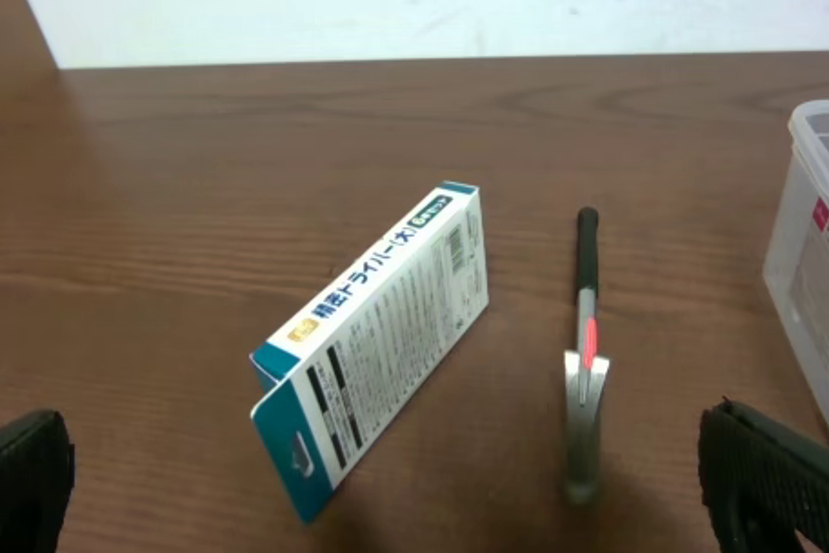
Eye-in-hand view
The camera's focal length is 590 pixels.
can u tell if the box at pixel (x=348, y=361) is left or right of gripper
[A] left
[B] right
A
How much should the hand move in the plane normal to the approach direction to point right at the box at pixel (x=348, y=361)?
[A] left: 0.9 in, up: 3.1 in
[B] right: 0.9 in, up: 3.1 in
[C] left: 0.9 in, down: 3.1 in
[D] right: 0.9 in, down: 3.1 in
C
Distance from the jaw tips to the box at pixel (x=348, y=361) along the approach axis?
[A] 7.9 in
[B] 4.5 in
B
